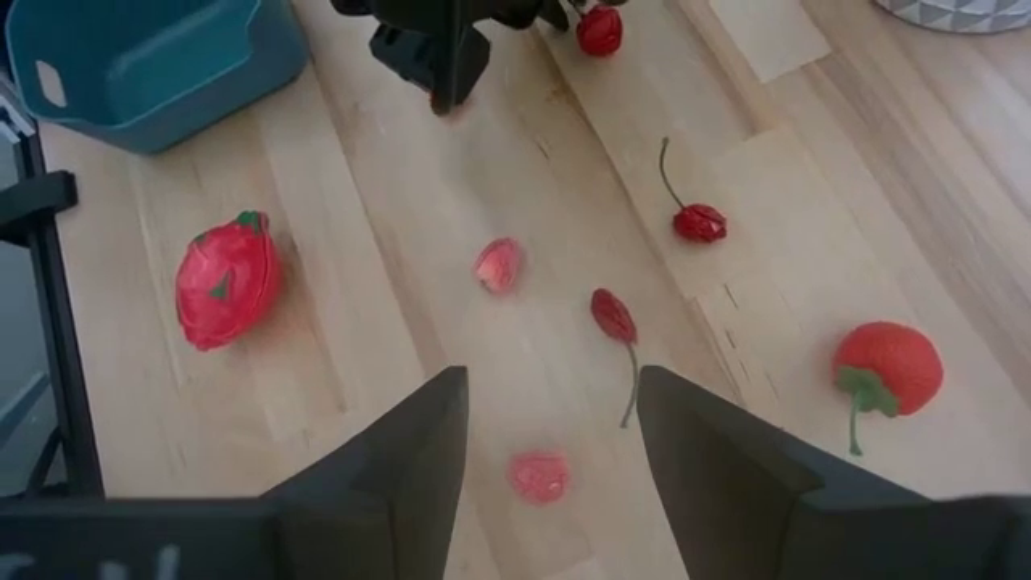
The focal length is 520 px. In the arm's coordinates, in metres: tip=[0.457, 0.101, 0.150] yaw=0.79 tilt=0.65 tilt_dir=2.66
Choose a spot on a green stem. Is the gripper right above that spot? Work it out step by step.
Green stem: at (624, 421)
Going straight down, the gripper lands at: (603, 410)
Gap right in the image: about 0.010 m
Gap up in the image: about -0.006 m
Image right, in the arm's axes = (cos(yaw), sin(yaw)) = (cos(0.79), sin(0.79)) = (0.704, 0.710)
Image up, in the arm's axes = (-sin(yaw), cos(yaw)) = (-0.710, 0.704)
Move = gap right * image right + gap up * image up = 0.010 * (0.704, 0.710) + (-0.006) * (-0.710, 0.704) = (0.011, 0.003) m
Goal = tip + move = (0.457, 0.101) + (0.011, 0.003) = (0.468, 0.104) m
Length of the move = sqrt(0.011^2 + 0.003^2) = 0.011 m
Lined up (within 0.02 m)? 0.011 < 0.02, so yes
